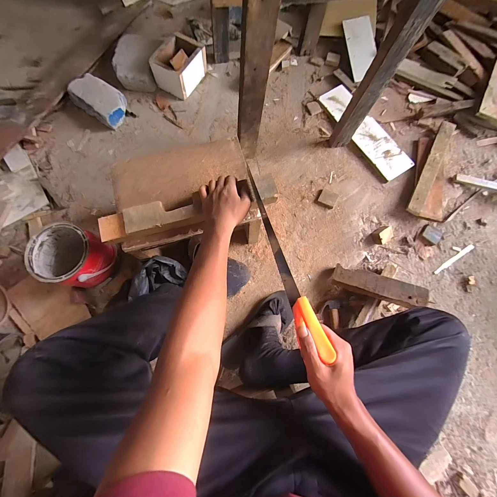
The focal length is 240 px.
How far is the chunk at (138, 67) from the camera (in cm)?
90.1
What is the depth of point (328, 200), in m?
0.793
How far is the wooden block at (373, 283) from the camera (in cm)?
69.6
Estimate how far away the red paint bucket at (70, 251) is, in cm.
66.3
